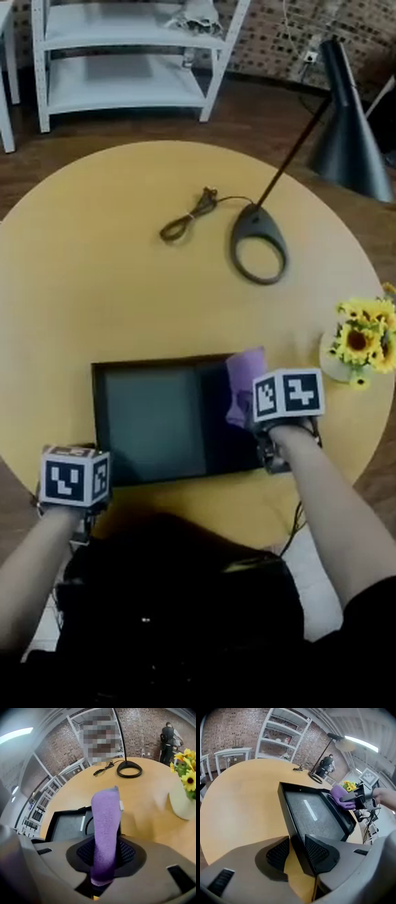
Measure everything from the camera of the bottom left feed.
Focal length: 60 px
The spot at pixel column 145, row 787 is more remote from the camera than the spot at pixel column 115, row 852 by 99 mm.
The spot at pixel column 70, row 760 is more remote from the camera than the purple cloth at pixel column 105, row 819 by 1747 mm.
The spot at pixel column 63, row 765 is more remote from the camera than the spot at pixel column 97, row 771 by 1607 mm.
